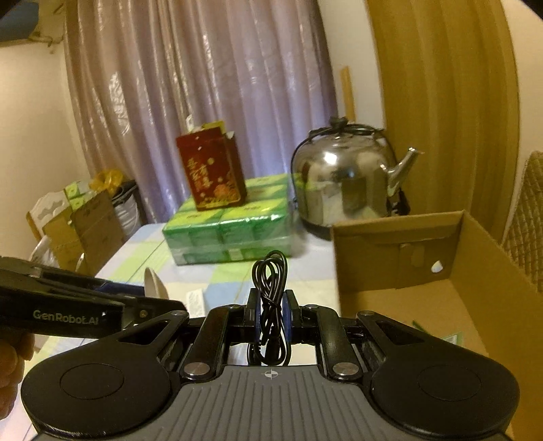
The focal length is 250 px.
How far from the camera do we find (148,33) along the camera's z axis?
1026mm

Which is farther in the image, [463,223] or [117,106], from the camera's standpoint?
[117,106]

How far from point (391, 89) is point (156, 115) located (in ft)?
4.400

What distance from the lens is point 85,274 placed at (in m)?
1.019

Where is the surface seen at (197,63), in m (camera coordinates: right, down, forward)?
(-0.411, -0.984, 1.160)

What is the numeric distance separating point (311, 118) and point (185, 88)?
0.743 metres

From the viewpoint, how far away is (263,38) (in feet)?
3.493

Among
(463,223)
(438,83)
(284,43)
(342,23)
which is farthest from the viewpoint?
(284,43)

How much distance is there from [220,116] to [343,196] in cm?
111.1

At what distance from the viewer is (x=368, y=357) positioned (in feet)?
0.221

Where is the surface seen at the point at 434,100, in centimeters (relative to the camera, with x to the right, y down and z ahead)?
(41.5, -34.2, 47.3)

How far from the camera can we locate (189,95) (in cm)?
123.6

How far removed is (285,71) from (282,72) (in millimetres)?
21

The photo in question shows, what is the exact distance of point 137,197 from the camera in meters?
1.531

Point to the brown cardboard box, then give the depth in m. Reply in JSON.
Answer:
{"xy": [400, 251], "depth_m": 0.333}

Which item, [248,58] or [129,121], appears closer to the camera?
[248,58]

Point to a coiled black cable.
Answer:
[269,298]

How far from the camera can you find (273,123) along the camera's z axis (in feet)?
4.331

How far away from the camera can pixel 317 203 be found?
51.7cm
